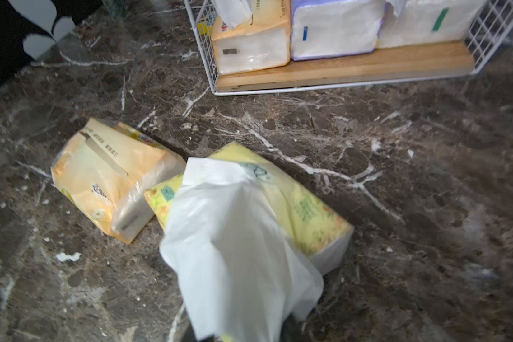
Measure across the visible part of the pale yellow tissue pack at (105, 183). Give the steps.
Physical size ≈ 10.2 cm
Edges: (85, 215), (140, 133)
Size in pixels = √((140 - 85)² + (215 - 133)²) = 99 px
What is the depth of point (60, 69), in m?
0.432
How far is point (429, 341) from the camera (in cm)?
14.0
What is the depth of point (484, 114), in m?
0.207
